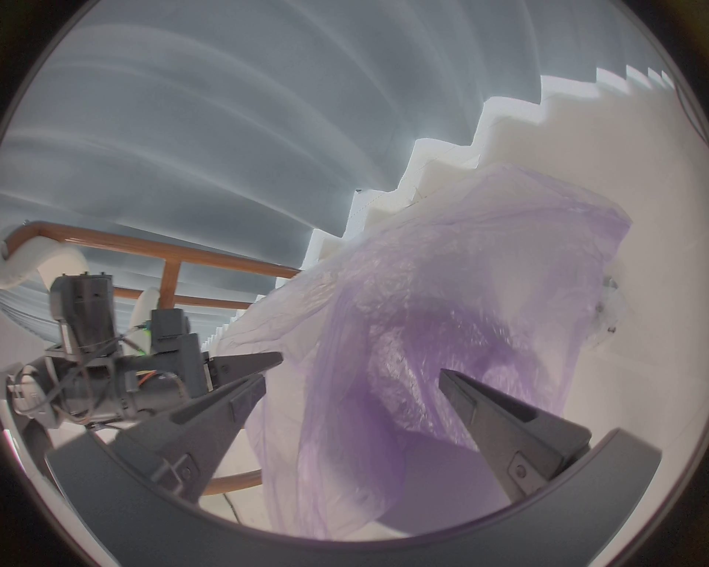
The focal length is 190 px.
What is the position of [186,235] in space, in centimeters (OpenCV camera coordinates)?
(-40.7, -11.9, 36.3)

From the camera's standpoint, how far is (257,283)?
60.1 cm

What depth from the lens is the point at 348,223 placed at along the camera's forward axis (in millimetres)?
495

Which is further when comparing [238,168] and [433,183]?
[433,183]

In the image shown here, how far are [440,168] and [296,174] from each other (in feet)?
1.026

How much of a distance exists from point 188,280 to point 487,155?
87.0 centimetres

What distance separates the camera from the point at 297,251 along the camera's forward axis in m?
0.482

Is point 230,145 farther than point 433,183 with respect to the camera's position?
No

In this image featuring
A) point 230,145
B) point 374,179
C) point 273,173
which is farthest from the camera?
point 374,179

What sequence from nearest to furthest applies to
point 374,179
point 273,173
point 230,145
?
point 230,145 → point 273,173 → point 374,179

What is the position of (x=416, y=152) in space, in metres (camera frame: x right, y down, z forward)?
(0.155, -0.324, 0.400)

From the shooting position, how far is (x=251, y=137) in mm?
254

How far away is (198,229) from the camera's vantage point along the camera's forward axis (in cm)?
36.9

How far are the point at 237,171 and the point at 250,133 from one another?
0.072 metres

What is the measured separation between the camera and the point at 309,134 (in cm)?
28.2

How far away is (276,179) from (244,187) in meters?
0.066

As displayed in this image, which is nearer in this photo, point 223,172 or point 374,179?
point 223,172

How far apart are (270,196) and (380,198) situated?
0.256 m

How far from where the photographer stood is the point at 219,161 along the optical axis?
0.256 meters

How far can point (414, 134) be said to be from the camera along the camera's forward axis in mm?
358

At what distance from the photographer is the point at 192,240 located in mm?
382

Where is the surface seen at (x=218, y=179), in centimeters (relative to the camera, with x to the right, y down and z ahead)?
(-24.6, -18.9, 27.2)

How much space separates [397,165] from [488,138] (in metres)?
0.223
